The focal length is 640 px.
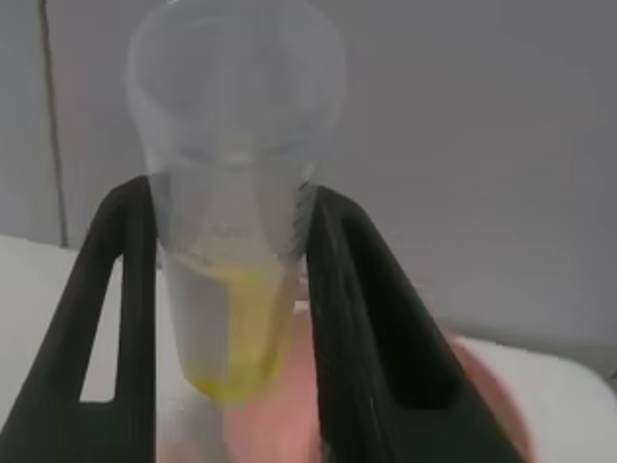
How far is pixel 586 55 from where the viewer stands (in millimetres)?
328

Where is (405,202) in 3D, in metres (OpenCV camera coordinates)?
(0.054, -0.017, 0.393)

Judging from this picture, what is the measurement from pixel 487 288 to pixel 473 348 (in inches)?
2.04

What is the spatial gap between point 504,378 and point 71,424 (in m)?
0.42

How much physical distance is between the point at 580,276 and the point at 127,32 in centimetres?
30.4

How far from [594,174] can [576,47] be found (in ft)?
0.25

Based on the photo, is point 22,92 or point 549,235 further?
point 549,235

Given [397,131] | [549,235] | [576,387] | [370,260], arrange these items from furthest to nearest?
[576,387] → [549,235] → [397,131] → [370,260]

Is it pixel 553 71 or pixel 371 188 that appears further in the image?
pixel 371 188

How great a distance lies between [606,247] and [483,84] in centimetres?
13.3

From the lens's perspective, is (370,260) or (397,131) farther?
(397,131)

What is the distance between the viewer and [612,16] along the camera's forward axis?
315 mm

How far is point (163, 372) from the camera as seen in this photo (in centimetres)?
39.2

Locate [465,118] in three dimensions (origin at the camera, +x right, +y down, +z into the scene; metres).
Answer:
(0.079, -0.059, 0.354)

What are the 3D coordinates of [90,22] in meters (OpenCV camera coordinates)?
(-0.118, -0.114, 0.330)

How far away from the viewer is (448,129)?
359mm

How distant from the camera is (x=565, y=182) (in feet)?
1.23

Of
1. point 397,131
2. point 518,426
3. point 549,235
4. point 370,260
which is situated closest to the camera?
point 370,260

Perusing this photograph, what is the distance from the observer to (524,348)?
1.537 ft

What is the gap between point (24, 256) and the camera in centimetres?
43.6

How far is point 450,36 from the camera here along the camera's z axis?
32.4cm

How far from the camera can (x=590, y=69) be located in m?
0.33

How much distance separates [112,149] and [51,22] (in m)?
0.09
